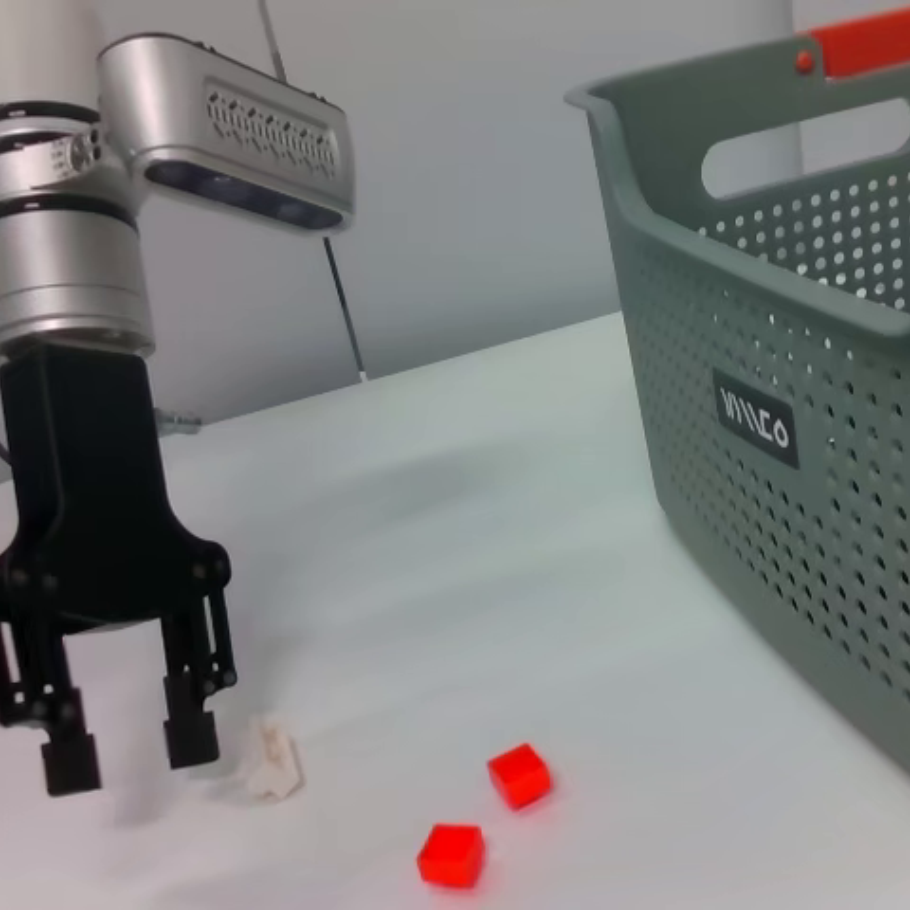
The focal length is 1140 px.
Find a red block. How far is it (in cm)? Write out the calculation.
Position in the image: (518, 772)
Endpoints: (508, 751), (533, 801)
Size in pixels = √((533 - 508)² + (801 - 751)²) = 56 px
Physical size ≈ 1.8 cm
Distance = focal length × physical size / size in pixels = 1140 × 1.8 / 56 = 36.6 cm
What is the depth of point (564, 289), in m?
0.864
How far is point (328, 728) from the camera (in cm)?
44.3
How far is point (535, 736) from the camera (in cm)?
41.8
